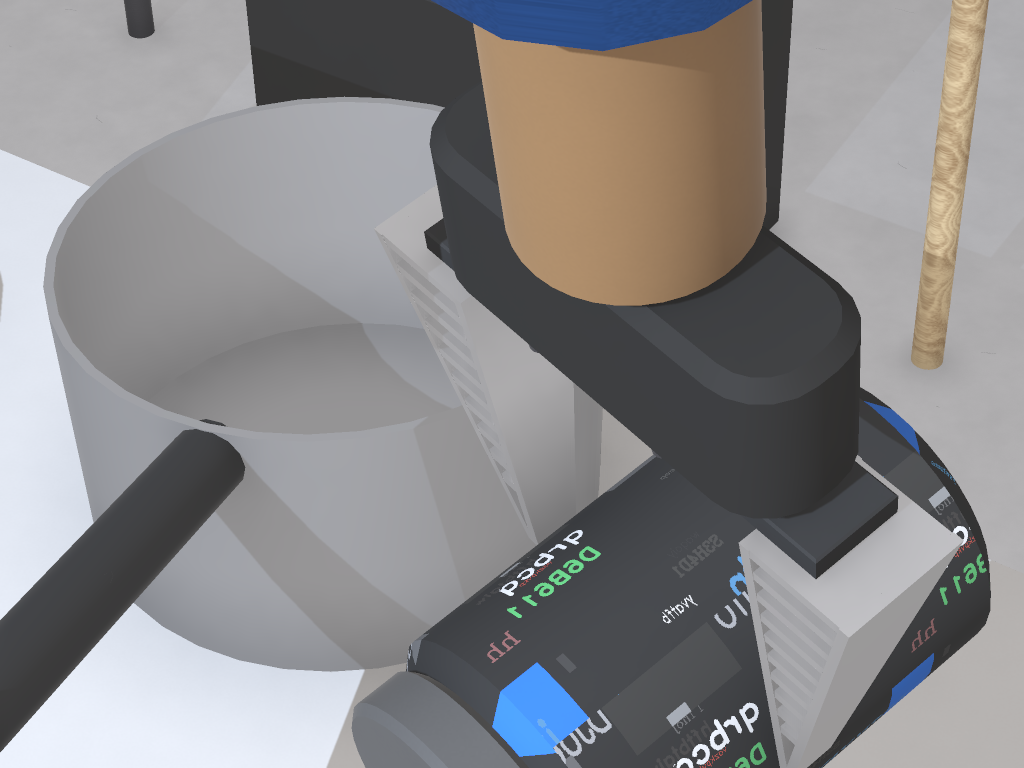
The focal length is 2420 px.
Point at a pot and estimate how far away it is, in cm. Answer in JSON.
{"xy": [270, 338], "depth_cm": 84.2}
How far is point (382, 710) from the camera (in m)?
0.500
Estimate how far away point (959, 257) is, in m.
2.234
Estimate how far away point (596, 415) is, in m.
0.742
